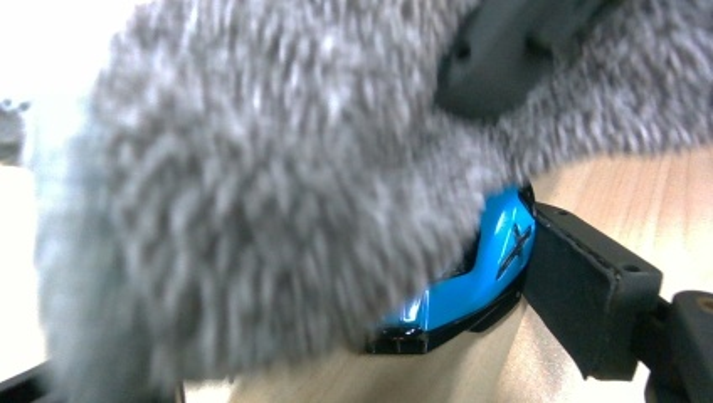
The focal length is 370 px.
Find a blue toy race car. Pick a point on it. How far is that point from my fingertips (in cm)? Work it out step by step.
Where the fingertips would meet: at (387, 225), depth ≈ 11.4 cm
Blue toy race car: at (466, 301), depth ≈ 8.4 cm
Forward = object depth − fingertip depth = 8.4 − 11.4 = -3.0 cm
Right of the fingertips ≈ 1.6 cm
Down from the fingertips ≈ 1.6 cm
Total distance = √(forward² + right² + down²) = √((-3.0)² + 1.6² + 1.6²) = 3.8 cm
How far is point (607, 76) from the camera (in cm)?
6.9
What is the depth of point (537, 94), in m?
0.071
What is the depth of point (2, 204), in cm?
11.7
